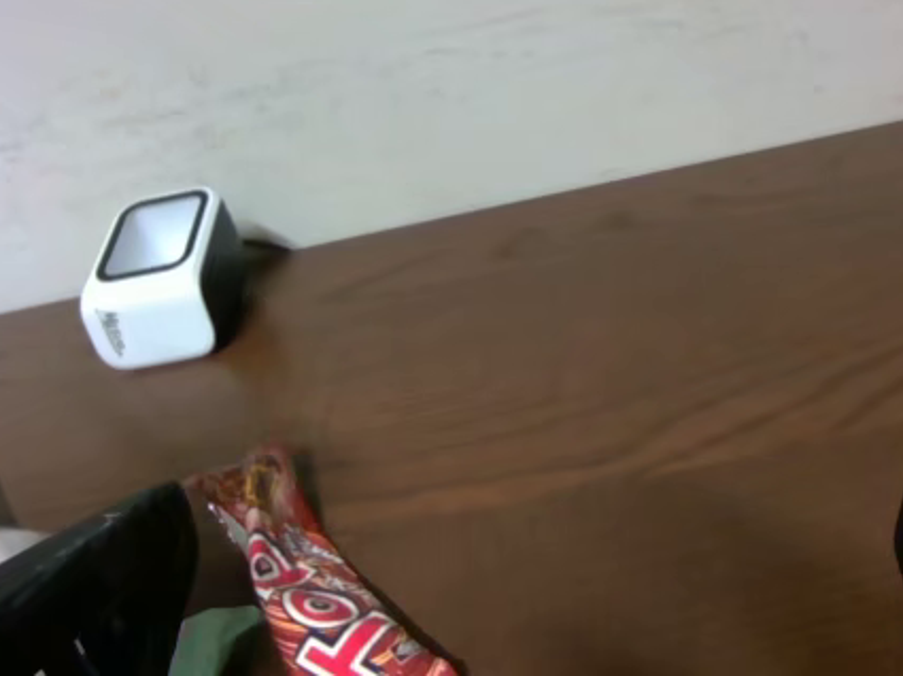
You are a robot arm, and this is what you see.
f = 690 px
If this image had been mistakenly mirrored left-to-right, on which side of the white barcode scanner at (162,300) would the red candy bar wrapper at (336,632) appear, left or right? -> left
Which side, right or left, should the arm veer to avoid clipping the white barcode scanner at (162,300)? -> right
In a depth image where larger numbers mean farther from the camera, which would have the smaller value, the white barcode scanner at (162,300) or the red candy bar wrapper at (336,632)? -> the red candy bar wrapper
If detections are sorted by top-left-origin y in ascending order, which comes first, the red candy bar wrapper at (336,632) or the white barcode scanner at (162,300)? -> the white barcode scanner
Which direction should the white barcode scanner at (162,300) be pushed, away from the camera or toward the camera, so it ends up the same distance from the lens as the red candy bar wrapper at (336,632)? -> toward the camera
